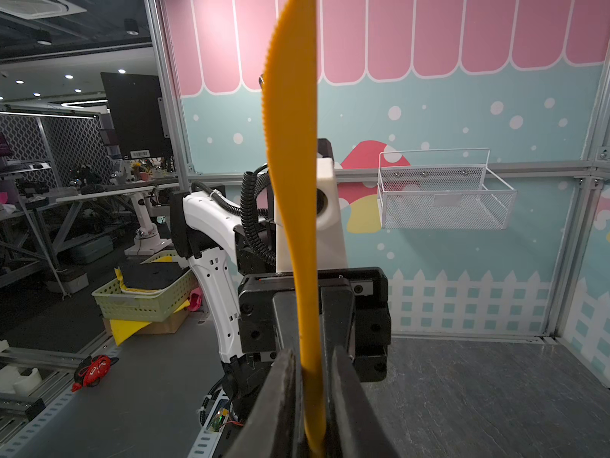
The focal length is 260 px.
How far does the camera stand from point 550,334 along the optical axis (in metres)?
0.703

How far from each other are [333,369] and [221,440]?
1.816 ft

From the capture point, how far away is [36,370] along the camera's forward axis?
26.45 inches

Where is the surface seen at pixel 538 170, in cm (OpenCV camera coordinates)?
(55.0, -12.9, 58.1)

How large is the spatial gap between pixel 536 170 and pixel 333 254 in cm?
68.4

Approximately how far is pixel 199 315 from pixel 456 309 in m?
0.793

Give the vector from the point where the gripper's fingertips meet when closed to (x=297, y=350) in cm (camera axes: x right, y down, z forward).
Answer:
(-0.5, 0.7, 2.9)

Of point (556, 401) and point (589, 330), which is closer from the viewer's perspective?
point (556, 401)

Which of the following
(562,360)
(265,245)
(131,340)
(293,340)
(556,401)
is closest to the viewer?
(293,340)

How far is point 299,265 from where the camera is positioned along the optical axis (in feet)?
0.252

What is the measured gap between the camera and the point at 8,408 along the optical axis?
58.3cm

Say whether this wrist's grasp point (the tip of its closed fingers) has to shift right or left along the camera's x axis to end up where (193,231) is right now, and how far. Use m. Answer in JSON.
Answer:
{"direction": "left", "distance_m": 0.192}

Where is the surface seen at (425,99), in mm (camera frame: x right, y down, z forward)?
(291, -293, 598)

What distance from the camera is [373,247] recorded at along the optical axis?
72.9cm

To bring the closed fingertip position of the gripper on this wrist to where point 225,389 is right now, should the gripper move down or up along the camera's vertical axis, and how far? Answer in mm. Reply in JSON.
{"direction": "down", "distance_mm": 223}

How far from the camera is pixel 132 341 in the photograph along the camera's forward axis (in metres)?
0.759

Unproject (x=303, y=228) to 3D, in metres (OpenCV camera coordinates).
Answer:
(0.000, 0.000, 0.073)

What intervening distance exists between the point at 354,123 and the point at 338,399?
0.650 meters

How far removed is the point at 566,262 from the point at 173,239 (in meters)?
0.922

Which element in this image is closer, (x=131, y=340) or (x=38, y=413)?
(x=38, y=413)

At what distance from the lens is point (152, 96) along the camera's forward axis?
0.791 metres

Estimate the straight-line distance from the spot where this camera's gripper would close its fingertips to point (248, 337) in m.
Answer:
0.090

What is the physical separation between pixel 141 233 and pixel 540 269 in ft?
5.094

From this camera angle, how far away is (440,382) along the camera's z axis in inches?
22.64

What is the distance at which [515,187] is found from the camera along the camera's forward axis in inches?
24.49

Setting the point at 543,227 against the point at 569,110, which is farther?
the point at 543,227

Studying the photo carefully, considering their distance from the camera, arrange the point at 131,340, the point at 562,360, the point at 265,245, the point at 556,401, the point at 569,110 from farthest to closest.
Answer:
the point at 131,340, the point at 562,360, the point at 569,110, the point at 556,401, the point at 265,245
